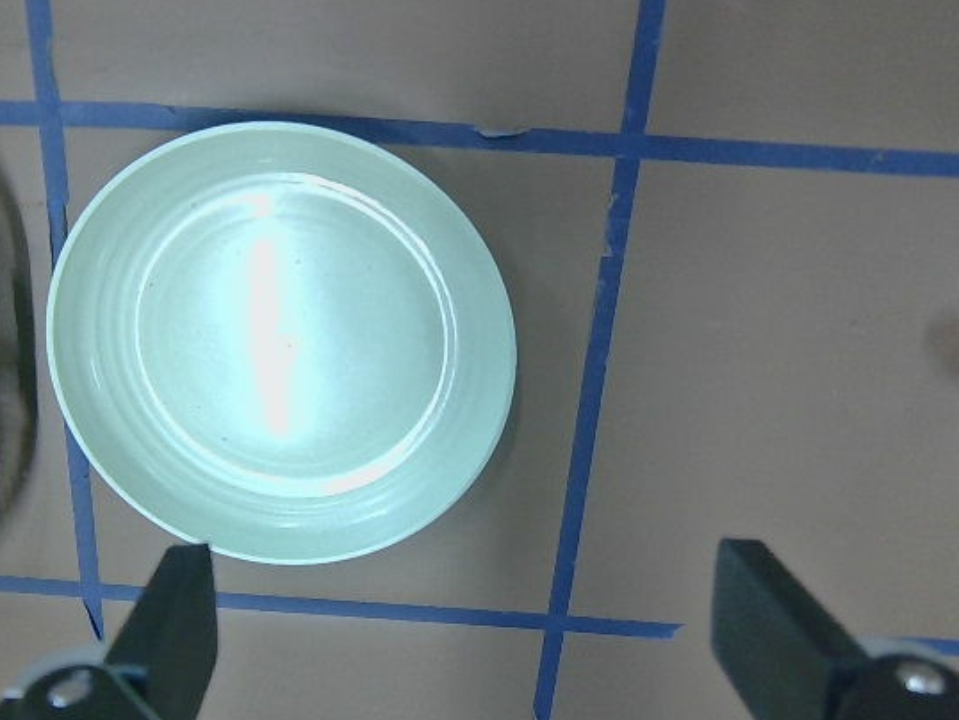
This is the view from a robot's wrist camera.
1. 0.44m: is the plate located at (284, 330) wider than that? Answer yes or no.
no
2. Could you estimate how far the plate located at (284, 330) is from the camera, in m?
0.365m
